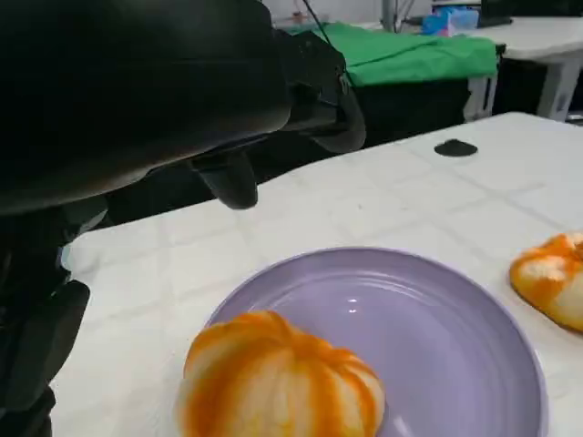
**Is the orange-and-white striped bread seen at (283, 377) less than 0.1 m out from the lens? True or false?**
false

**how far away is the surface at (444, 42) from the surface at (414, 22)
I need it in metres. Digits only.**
0.76

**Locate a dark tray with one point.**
not visible

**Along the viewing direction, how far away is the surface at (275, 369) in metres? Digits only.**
0.17

